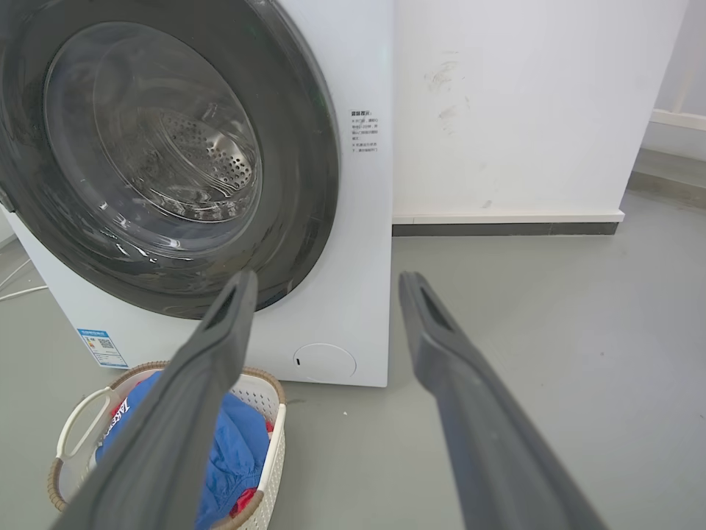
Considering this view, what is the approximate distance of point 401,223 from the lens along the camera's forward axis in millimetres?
1140

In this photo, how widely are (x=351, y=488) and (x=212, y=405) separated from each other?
1.953 ft

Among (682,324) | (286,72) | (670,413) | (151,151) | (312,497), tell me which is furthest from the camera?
(682,324)

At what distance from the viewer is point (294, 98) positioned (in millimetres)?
353

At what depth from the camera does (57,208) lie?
482mm

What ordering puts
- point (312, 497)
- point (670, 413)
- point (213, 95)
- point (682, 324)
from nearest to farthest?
point (213, 95) → point (312, 497) → point (670, 413) → point (682, 324)

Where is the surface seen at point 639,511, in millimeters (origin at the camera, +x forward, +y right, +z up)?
(543, 417, -359)

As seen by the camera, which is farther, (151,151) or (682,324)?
(682,324)

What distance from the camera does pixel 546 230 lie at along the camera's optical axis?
1.142 m

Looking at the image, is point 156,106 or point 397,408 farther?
point 397,408

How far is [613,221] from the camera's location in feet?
3.649

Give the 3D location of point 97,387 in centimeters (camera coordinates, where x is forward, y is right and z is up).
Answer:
(72.3, -54.5, -26.2)

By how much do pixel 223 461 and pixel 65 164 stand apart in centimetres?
48.9

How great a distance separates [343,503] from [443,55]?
0.960m

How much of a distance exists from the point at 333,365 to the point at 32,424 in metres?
0.620

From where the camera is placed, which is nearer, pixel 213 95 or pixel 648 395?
pixel 213 95

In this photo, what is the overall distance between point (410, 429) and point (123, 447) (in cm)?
66.6

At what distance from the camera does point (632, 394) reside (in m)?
0.701

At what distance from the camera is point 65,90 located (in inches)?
17.05

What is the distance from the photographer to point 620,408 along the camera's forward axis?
67.9 cm

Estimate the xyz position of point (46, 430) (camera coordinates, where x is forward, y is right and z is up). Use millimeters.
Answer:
(646, -599, -325)

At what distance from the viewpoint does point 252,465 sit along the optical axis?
49.8cm

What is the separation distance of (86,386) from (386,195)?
0.757 meters
